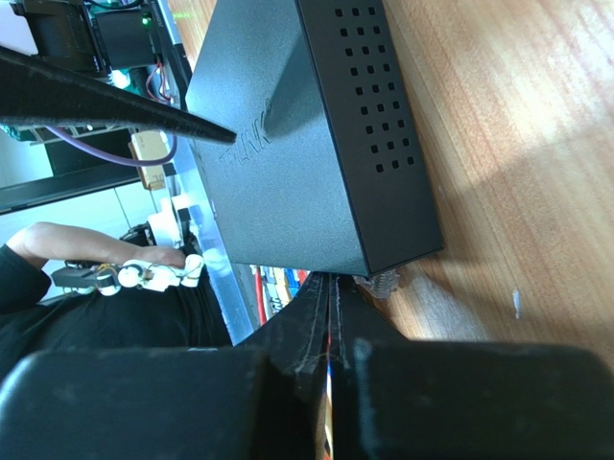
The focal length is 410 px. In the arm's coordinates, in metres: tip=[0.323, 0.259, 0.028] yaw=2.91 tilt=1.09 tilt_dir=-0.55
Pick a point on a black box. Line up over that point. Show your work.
Black box: pixel (318, 191)
Going straight down, the gripper lands at: (374, 259)
Error right in the image: about 0.010 m (measured in the arm's xy plane; from this camera angle, the point appears left of the landing spot)
Error up in the image: about 0.042 m
Image right, in the arm's axes = (cos(yaw), sin(yaw)) = (cos(2.91), sin(2.91)) = (-0.973, 0.230)
Image up, in the arm's axes = (-sin(yaw), cos(yaw)) = (-0.230, -0.973)
Move = error right * image right + error up * image up = 0.010 * (-0.973, 0.230) + 0.042 * (-0.230, -0.973) = (-0.019, -0.039) m
Target = tip + move = (0.323, 0.259) + (-0.019, -0.039) = (0.304, 0.220) m
Length of the move = sqrt((-0.019)^2 + (-0.039)^2) = 0.043 m
Already lined up (within 0.02 m)? 0.043 >= 0.02, so no
